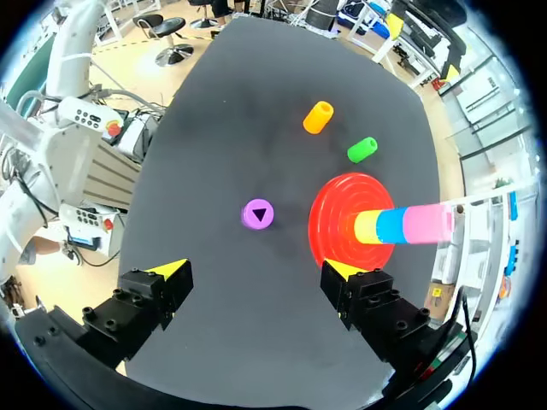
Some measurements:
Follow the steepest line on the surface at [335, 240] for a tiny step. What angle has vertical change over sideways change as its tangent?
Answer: 2°.
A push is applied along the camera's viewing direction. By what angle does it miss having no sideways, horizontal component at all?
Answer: 14°.
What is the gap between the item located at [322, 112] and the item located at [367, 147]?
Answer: 0.058 meters.
